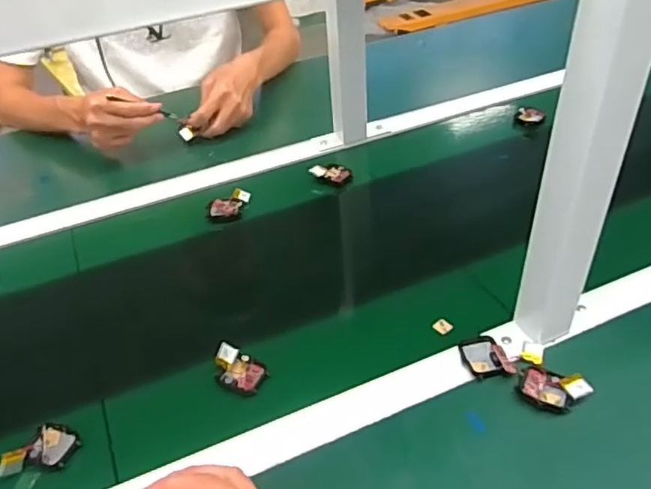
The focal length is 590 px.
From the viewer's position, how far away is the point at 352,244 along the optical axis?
1002 millimetres

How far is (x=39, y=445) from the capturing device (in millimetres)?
518

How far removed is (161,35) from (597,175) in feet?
2.73

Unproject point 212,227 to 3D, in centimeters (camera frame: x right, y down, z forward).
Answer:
(-14.5, -2.2, 76.0)

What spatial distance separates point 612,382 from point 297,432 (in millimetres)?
280

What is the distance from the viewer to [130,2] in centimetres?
28.7

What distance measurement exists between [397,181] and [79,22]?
2.245 feet

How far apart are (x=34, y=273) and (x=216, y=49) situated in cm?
55.5

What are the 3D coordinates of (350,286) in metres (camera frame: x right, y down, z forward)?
(0.044, 0.075, 1.044)

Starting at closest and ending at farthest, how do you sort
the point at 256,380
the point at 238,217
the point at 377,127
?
the point at 256,380, the point at 238,217, the point at 377,127

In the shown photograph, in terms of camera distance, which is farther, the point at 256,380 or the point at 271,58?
the point at 271,58

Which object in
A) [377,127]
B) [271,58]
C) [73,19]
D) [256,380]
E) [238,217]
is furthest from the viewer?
[271,58]

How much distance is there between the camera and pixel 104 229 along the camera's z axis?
0.76 meters

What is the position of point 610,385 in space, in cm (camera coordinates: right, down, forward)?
(24.9, 12.4, 51.6)

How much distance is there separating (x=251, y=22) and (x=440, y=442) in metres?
0.88

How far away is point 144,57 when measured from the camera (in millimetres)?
1043

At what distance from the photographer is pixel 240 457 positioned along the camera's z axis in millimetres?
495

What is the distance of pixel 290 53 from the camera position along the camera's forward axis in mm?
1078

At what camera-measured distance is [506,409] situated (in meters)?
0.52

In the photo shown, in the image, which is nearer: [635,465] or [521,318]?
[635,465]

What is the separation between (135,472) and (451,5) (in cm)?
246.0

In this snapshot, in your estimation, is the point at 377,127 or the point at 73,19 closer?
the point at 73,19

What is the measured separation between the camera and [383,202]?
95.0 centimetres
